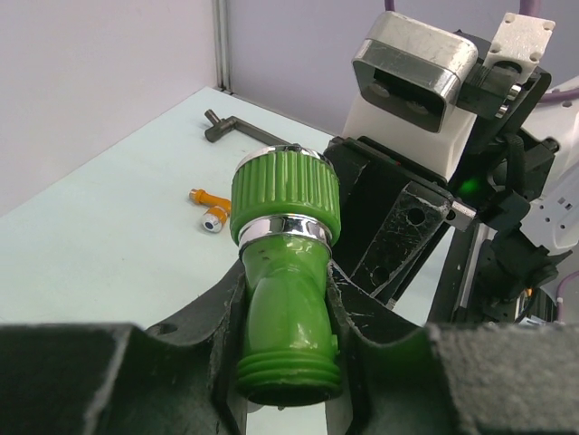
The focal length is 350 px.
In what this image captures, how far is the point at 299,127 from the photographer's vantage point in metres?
0.851

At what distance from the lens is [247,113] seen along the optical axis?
86.8cm

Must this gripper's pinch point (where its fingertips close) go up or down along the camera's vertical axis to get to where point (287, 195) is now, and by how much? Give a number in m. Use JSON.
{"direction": "up", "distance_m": 0.025}

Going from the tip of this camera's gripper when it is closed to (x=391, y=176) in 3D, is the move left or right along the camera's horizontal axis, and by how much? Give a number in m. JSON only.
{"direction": "right", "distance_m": 0.048}

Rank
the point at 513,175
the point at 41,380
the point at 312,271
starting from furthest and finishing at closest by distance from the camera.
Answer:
the point at 513,175 > the point at 312,271 > the point at 41,380

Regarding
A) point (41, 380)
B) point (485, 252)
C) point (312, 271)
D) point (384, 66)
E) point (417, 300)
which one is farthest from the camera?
point (485, 252)

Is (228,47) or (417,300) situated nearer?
(417,300)

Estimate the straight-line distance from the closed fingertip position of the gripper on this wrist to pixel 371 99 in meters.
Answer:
0.083

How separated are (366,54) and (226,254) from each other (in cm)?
49.1

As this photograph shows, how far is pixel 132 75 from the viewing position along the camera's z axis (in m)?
0.712

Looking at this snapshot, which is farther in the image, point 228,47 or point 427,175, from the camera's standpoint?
point 228,47

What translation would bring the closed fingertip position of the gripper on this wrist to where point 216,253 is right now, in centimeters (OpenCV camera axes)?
(-12.5, 3.7, 44.1)

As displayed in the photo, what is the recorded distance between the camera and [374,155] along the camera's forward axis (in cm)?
17.0

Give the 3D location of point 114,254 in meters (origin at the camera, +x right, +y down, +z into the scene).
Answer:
(-0.289, 0.055, 0.571)

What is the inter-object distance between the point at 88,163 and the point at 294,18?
53.9cm

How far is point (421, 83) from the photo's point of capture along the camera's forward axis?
0.422ft

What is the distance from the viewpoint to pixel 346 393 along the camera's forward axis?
8.4cm

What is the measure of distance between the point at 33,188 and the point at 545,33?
2.455 ft

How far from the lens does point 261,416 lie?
43.8 centimetres

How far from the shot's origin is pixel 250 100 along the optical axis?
0.972 m

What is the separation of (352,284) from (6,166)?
676 mm

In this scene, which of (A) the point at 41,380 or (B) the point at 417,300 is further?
(B) the point at 417,300

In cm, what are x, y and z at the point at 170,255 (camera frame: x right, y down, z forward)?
(-20.1, 5.7, 57.9)

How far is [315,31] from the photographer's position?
2.553 ft

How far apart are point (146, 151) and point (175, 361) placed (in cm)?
76.6

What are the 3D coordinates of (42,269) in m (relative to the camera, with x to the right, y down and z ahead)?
(-0.386, 0.076, 0.540)

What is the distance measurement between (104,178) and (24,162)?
0.126 m
